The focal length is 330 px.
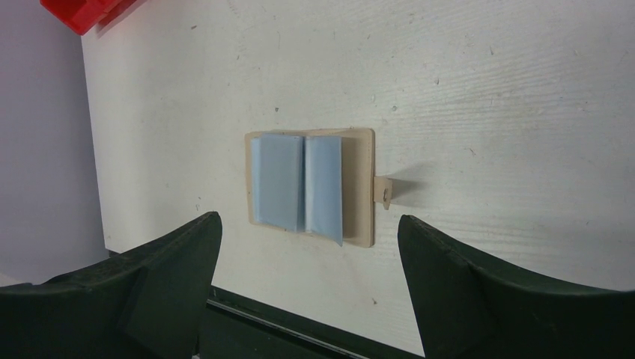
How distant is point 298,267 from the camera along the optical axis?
34.6 cm

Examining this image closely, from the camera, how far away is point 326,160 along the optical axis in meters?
0.297

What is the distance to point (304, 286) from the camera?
13.55 inches

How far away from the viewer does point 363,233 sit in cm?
29.2

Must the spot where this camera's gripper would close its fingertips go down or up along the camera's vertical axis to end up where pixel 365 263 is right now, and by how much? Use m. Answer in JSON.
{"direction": "down", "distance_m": 0.059}

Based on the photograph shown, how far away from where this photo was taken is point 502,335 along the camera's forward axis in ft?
0.223

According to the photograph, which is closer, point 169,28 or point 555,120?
point 555,120

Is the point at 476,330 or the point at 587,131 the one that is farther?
the point at 587,131

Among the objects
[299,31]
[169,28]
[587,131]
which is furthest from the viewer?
[169,28]

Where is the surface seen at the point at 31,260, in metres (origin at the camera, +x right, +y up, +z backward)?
(-0.556, -0.161, -0.630)

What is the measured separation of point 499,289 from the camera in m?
0.069

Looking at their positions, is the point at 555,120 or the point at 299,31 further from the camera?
the point at 299,31

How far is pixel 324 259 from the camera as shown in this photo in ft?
1.060

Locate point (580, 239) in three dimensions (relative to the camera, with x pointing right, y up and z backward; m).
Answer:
(0.163, -0.037, -0.197)

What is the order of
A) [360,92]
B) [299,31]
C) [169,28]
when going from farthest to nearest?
[169,28] > [299,31] > [360,92]

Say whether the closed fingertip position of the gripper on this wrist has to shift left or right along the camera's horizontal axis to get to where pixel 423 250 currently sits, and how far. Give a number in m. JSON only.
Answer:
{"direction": "right", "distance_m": 0.041}

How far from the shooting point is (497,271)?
3.10 inches

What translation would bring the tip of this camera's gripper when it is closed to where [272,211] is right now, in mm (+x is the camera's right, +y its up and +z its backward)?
(-43, -17, -201)

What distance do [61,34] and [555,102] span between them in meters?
0.857

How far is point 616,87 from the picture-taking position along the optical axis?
7.13 inches

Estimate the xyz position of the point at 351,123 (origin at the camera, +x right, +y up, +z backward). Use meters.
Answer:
(0.032, 0.050, -0.289)

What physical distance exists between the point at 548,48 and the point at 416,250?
6.67 inches

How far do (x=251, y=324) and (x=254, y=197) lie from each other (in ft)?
0.541

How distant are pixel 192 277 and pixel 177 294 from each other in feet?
0.042

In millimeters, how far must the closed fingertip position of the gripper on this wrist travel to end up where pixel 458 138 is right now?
146

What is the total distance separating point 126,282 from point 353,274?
25.3cm

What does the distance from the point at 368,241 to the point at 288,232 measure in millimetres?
98
